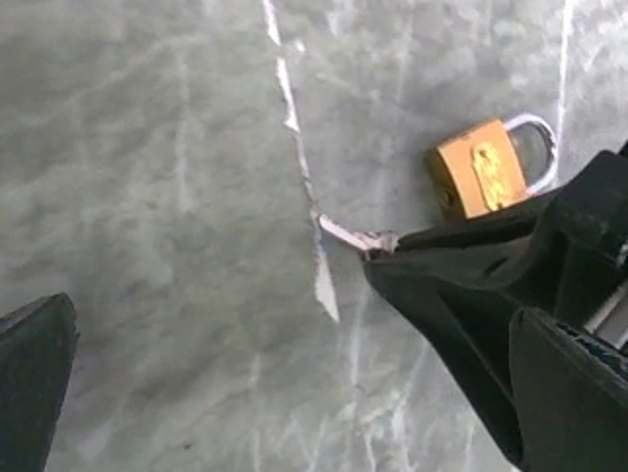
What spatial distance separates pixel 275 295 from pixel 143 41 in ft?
0.284

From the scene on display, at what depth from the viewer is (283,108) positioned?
243 millimetres

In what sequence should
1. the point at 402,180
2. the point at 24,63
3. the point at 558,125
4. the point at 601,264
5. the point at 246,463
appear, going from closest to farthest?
1. the point at 601,264
2. the point at 24,63
3. the point at 246,463
4. the point at 402,180
5. the point at 558,125

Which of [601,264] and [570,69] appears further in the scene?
[570,69]

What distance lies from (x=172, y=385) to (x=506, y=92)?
0.164m

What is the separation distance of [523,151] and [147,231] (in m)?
0.151

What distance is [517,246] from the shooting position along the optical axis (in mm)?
190

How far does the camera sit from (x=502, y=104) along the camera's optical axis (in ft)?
0.945

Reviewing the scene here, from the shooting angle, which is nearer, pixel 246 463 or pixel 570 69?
pixel 246 463

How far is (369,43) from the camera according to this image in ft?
0.849

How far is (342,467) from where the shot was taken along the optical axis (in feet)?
0.836

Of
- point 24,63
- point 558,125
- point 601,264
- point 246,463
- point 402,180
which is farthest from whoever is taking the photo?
point 558,125

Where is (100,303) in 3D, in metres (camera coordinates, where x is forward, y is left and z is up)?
(0.215, 0.060, -0.019)

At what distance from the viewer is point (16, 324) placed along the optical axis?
12.6cm

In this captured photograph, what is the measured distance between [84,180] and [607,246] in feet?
0.461

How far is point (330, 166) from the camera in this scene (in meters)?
0.252

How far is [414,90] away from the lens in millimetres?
268

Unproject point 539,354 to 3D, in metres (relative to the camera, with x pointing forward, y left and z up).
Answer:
(0.129, -0.038, -0.020)

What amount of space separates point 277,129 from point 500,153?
84mm

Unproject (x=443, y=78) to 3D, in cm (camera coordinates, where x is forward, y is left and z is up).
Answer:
(27.5, -4.7, 5.7)

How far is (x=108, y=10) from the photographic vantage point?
215 mm

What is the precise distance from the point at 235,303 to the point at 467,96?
0.383 ft

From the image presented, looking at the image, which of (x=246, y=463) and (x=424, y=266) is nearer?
(x=424, y=266)
